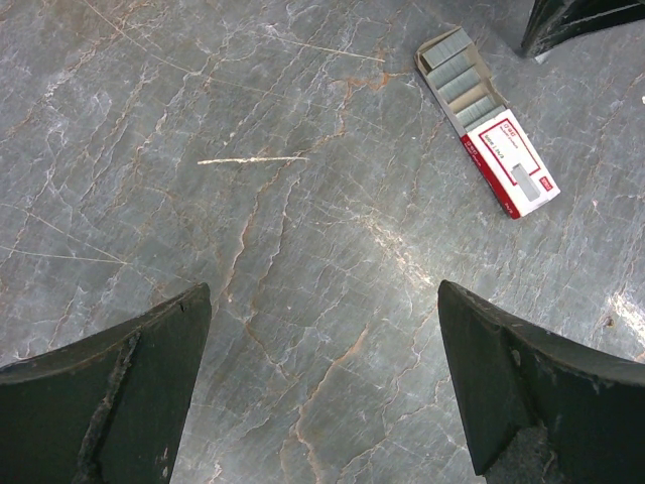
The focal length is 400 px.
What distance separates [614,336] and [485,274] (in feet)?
0.374

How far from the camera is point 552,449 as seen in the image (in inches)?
2.90

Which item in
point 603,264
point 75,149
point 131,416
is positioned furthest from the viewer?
point 603,264

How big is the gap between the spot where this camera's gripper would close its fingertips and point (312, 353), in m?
0.114

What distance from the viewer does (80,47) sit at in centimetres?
23.9

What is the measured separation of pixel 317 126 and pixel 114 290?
0.534 feet

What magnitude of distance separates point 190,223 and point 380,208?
122mm

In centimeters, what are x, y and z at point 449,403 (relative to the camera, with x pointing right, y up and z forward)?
(8.2, -10.8, 26.5)

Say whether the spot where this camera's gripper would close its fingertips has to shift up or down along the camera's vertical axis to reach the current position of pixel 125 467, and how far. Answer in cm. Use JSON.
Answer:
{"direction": "down", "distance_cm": 3.1}

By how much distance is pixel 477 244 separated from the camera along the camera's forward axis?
27.6 centimetres

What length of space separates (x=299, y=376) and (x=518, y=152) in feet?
0.684

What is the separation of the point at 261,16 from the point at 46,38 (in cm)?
13.1

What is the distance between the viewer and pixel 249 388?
0.243 metres

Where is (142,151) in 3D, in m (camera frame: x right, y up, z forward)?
(-0.114, 0.056, 0.242)

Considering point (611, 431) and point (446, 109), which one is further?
point (446, 109)

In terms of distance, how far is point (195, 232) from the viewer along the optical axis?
24.4 cm

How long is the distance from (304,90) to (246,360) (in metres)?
0.179

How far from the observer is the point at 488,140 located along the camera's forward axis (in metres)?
0.269

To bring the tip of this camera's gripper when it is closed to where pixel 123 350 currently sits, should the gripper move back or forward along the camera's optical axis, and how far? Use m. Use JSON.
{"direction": "back", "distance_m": 0.062}

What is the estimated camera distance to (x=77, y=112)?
237mm

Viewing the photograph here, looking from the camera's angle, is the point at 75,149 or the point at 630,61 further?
the point at 630,61

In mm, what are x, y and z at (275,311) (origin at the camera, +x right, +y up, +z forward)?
(-33, -43, 249)

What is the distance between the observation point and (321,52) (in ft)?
0.873

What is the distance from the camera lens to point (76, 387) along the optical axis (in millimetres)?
71

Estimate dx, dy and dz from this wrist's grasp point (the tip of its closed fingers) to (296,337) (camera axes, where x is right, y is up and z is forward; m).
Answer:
(-0.018, -0.040, 0.101)

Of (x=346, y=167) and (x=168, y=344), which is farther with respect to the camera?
(x=346, y=167)

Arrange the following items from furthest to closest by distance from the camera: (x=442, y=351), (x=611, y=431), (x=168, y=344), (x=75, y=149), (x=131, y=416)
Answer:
(x=442, y=351) > (x=75, y=149) > (x=168, y=344) > (x=131, y=416) > (x=611, y=431)
